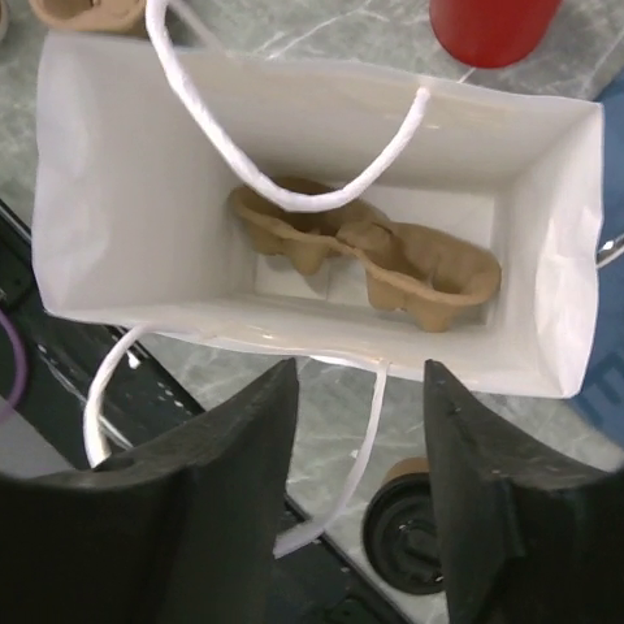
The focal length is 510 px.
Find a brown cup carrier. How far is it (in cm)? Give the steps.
Location: (420, 285)
Edges: (229, 196), (485, 302)
Apparent span = sqrt((485 - 229)^2 + (302 - 196)^2) = 277 px
Real span ≈ 21.1 cm
Depth = focal length * real span / apparent span = 510 * 21.1 / 277 = 38.8 cm
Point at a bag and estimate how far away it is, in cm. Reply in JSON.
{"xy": [142, 247], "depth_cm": 27.3}
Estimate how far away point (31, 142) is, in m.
0.47
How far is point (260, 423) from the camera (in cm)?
10.4
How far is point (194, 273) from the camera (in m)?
0.34
